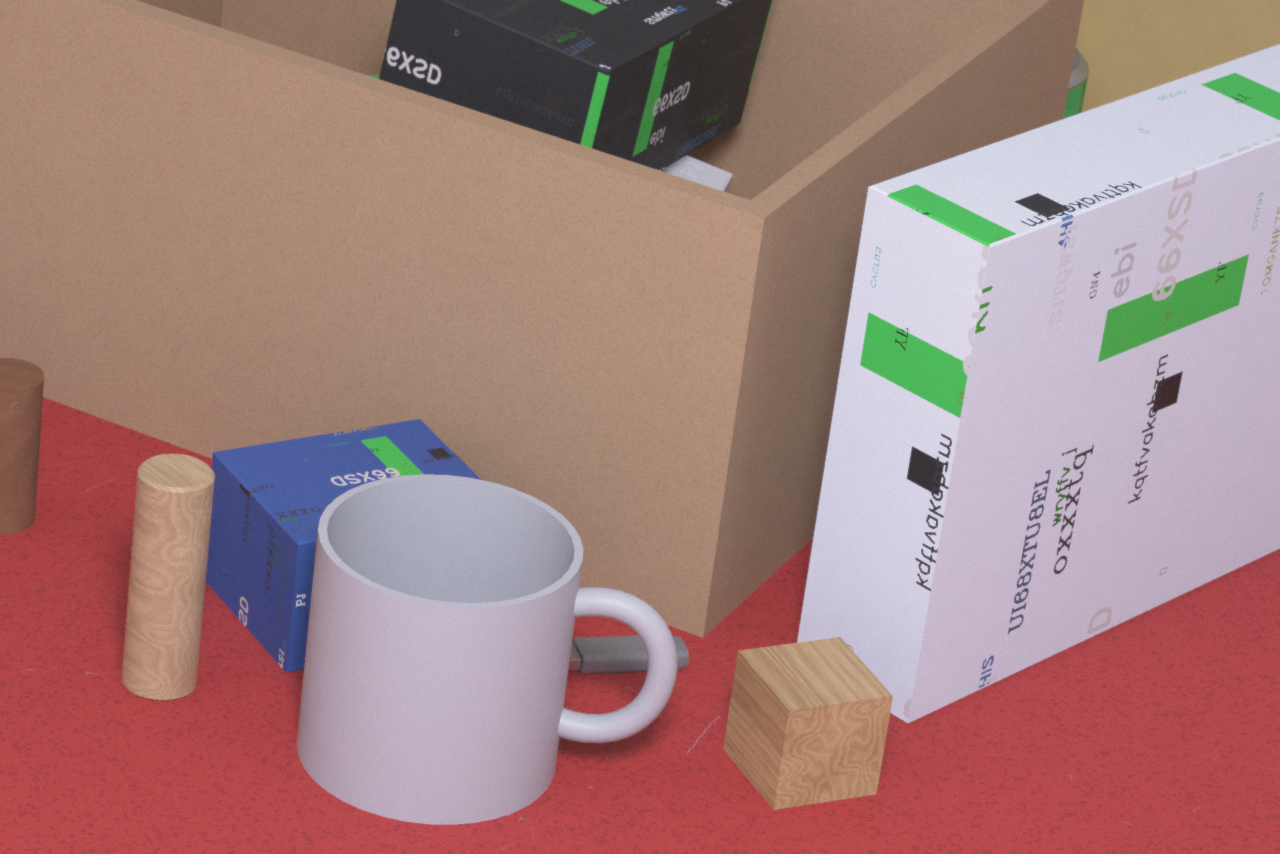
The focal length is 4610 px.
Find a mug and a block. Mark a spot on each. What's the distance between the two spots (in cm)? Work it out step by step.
Mug: pixel (453, 670), depth ≈ 151.9 cm
Block: pixel (807, 722), depth ≈ 156.8 cm
Difference across the image ≈ 12.0 cm
Depth difference = 156.8 - 151.9 = 4.9 cm
Straight-line distance = √(difference across the image² + depth difference²) = √(12.0² + 4.9²) = 13.0 cm
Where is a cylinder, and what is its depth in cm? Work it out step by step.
Location: (167, 576)
Edges: (158, 700), (177, 454)
Size in pixels = √((177 - 158)² + (700 - 454)²) = 247 px
Physical size ≈ 8.8 cm
Depth = focal length · physical size / size in pixels = 4610 · 8.8 / 247 = 164.2 cm
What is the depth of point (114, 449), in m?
1.75
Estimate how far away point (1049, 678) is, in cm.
168.1
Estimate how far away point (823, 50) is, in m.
1.90
